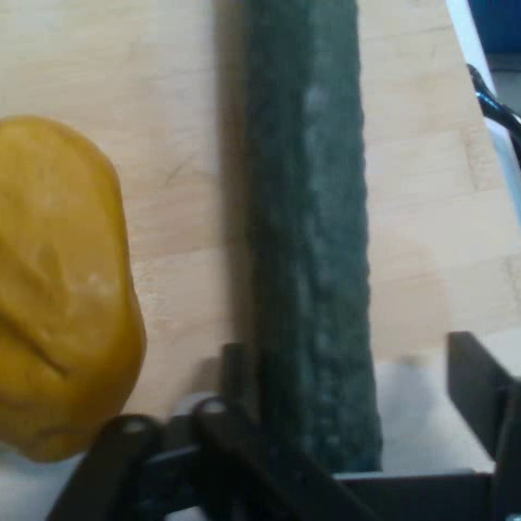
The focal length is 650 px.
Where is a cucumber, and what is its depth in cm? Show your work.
Pixel: (305, 145)
Endpoints: (250, 238), (367, 232)
Size in the image = √((367 − 250)² + (238 − 232)²) = 117 px
Actual size ≈ 3.3 cm
Depth = focal length × actual size ÷ size in the image = 650 × 3.3 ÷ 117 = 18.3 cm
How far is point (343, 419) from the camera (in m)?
0.170
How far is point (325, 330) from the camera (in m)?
0.173
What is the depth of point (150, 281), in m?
0.207
